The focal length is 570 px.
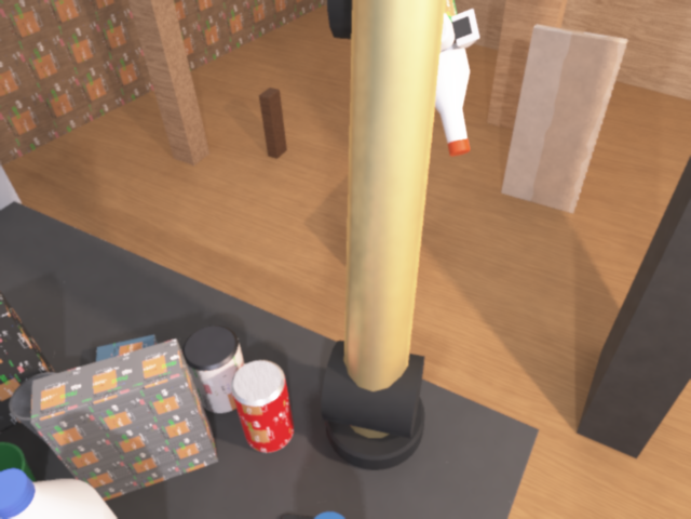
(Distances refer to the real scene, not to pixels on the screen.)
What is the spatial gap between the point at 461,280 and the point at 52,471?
1.698 meters

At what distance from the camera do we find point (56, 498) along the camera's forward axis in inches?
17.36

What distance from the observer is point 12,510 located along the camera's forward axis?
0.406 metres

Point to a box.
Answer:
(125, 420)

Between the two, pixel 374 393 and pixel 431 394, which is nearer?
pixel 374 393

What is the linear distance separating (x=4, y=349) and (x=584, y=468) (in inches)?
60.83

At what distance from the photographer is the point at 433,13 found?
455mm

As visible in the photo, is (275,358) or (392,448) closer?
(392,448)

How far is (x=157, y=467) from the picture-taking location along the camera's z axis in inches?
27.89

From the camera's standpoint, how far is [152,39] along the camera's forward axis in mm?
2419

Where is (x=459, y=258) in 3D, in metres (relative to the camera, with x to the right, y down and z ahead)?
(0.461, -0.002, 2.298)

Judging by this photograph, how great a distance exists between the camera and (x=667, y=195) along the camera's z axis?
2.545 meters

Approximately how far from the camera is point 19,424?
2.622 feet

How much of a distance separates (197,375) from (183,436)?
0.082 meters

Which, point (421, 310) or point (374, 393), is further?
point (421, 310)

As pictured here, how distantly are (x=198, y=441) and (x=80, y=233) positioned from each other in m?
0.581

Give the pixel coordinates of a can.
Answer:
[262, 406]

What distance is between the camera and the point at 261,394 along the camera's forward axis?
679mm

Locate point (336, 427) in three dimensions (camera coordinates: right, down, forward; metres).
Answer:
(-0.012, 0.219, 0.740)
